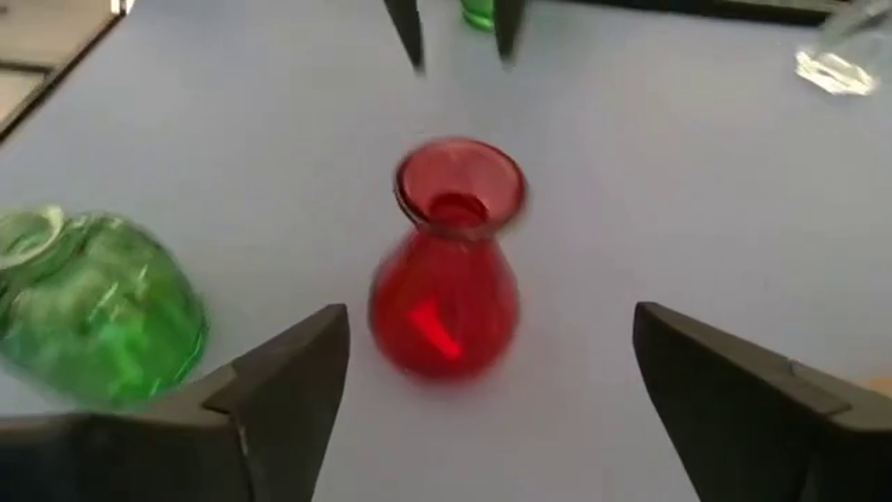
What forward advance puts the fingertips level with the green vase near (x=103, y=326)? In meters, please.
0.044 m along the approach axis.
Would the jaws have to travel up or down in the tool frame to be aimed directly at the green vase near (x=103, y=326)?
Move the gripper down.
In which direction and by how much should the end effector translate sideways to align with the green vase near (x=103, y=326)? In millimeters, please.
Probably 132 mm left.
